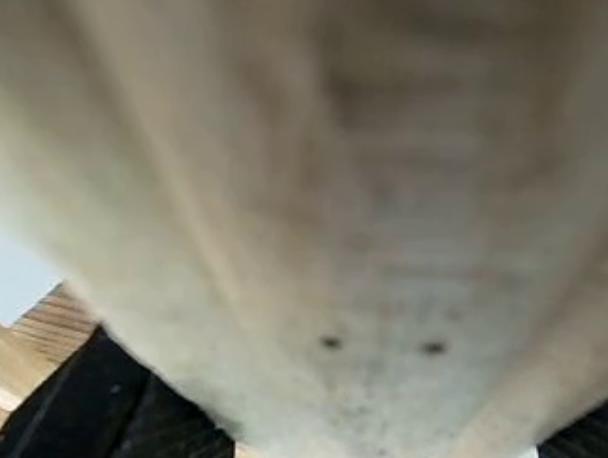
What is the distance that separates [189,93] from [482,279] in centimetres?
2.7

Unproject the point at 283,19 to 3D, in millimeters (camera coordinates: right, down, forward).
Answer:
(-1, -12, 33)

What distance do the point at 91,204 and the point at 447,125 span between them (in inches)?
1.13

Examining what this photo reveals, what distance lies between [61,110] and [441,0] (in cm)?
2.6

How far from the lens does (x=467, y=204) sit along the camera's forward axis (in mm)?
40

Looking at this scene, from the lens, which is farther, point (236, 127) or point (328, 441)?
point (328, 441)

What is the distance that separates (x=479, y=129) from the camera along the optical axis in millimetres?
36

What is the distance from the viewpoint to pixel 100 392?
0.211ft

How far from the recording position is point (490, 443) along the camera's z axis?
6.9 cm

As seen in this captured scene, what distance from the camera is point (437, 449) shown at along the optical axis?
0.070 meters

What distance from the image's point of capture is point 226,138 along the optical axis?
3.9cm

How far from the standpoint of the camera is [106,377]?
0.215 ft

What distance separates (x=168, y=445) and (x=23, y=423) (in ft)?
0.049

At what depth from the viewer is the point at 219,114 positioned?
3.8cm

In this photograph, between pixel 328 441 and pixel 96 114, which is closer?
pixel 96 114

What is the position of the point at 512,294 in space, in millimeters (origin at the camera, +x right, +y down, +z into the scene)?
(18, 6, 47)

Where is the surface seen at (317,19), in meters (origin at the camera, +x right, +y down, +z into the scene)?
(0.001, -0.012, 0.033)

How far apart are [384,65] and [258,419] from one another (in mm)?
52

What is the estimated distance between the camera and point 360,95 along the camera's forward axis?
0.116 feet

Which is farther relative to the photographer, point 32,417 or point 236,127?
point 32,417
